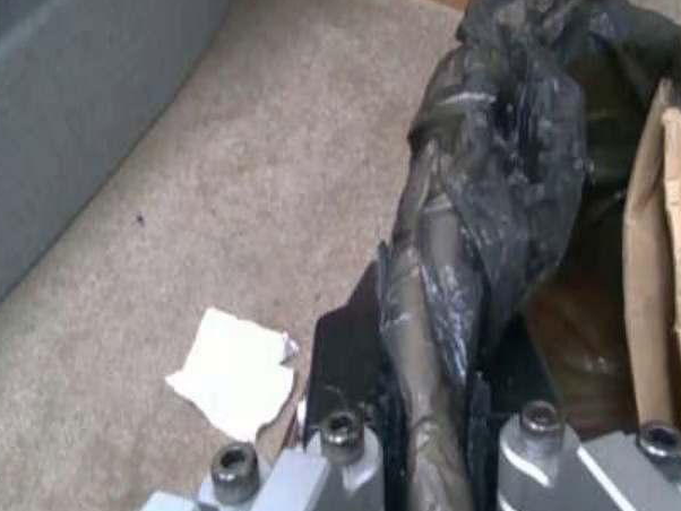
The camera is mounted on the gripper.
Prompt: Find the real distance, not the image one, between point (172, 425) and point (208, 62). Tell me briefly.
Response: Looks like 40.1 cm.

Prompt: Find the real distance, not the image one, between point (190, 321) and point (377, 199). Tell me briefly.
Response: Looks like 23.1 cm.

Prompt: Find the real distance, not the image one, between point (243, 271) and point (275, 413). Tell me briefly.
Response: Looks like 13.5 cm.

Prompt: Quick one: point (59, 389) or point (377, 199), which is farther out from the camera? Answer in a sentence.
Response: Point (377, 199) lies farther out.

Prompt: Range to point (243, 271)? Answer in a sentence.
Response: It's roughly 60.3 cm from the lens.

